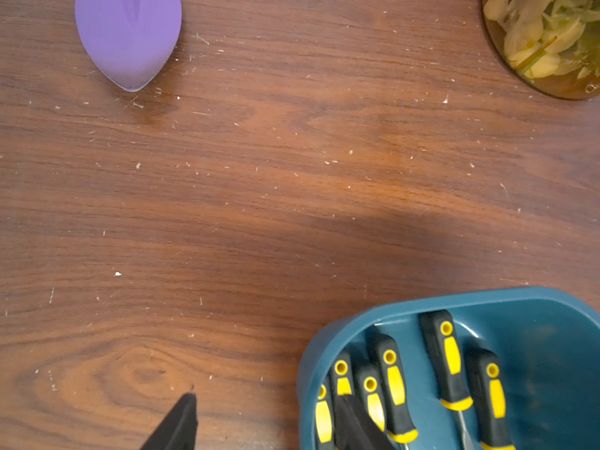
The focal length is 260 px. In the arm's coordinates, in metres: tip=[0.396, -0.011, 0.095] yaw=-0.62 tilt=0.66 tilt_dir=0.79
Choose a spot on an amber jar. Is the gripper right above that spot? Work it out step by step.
Amber jar: at (563, 42)
Going straight down, the gripper lands at: (249, 356)
Error right in the image ~ 0.225 m
Error up in the image ~ 0.207 m
Image right, in the arm's axes = (cos(yaw), sin(yaw)) = (cos(-0.62), sin(-0.62)) = (0.814, -0.581)
Image up, in the arm's axes = (-sin(yaw), cos(yaw)) = (0.581, 0.814)
Move = error right * image right + error up * image up = 0.225 * (0.814, -0.581) + 0.207 * (0.581, 0.814) = (0.303, 0.038) m
New position = tip + move = (0.396, -0.011) + (0.303, 0.038) = (0.699, 0.027) m
Length of the move = sqrt(0.303**2 + 0.038**2) = 0.305 m
Lined up (within 0.02 m)? 0.305 >= 0.02, so no
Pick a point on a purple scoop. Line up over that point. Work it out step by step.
Purple scoop: at (127, 31)
Going straight down, the gripper lands at: (249, 356)
Error right in the image ~ -0.087 m
Error up in the image ~ 0.208 m
Image right, in the arm's axes = (cos(yaw), sin(yaw)) = (cos(-0.62), sin(-0.62)) = (0.814, -0.581)
Image up, in the arm's axes = (-sin(yaw), cos(yaw)) = (0.581, 0.814)
Move = error right * image right + error up * image up = -0.087 * (0.814, -0.581) + 0.208 * (0.581, 0.814) = (0.050, 0.220) m
New position = tip + move = (0.396, -0.011) + (0.050, 0.220) = (0.446, 0.209) m
Length of the move = sqrt(0.050**2 + 0.220**2) = 0.226 m
Already lined up (within 0.02 m)? 0.226 >= 0.02, so no
